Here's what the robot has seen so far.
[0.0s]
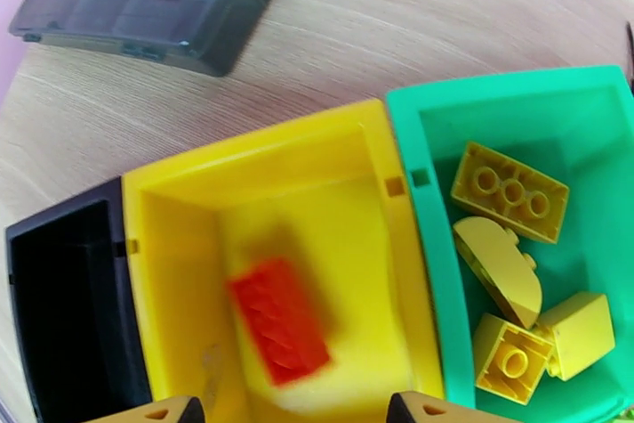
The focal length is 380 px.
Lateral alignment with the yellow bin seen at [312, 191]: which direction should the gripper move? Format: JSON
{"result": "right"}
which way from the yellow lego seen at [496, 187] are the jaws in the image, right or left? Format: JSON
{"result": "left"}
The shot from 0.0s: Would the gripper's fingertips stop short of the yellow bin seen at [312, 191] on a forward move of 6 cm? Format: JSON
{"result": true}
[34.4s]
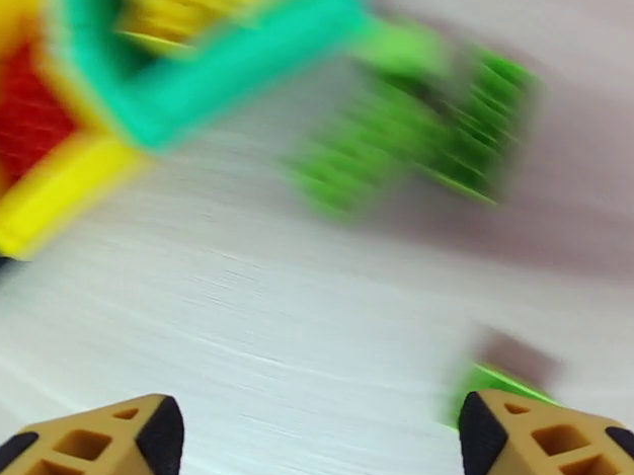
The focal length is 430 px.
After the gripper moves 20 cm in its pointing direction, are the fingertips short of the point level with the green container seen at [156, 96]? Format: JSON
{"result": false}
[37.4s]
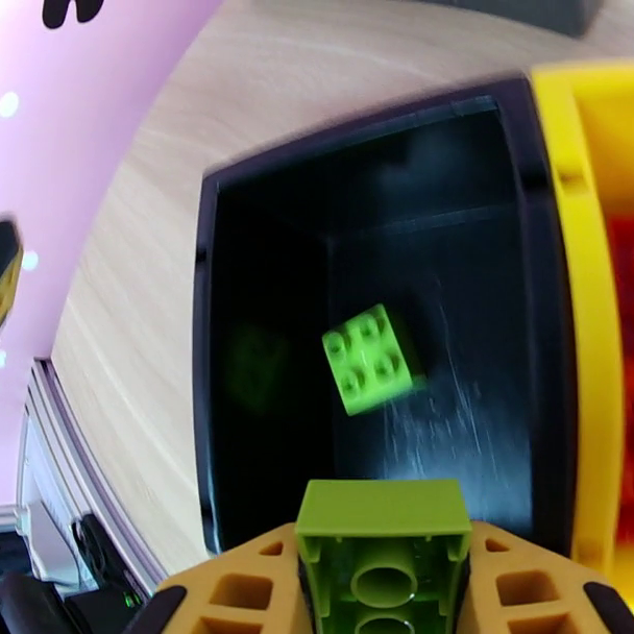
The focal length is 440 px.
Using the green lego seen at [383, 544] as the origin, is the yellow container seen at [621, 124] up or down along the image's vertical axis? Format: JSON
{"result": "up"}
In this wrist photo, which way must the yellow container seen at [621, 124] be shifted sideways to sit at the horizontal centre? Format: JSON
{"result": "left"}
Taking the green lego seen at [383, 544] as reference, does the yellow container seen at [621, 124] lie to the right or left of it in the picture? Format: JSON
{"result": "right"}
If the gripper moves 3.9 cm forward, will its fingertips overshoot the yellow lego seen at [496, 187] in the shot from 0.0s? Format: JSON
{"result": false}
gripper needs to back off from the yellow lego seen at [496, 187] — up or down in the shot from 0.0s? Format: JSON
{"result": "down"}
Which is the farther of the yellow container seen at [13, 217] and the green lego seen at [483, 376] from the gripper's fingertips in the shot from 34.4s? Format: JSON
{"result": "yellow container"}
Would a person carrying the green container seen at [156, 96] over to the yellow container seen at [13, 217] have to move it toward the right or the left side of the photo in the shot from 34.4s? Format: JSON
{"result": "left"}
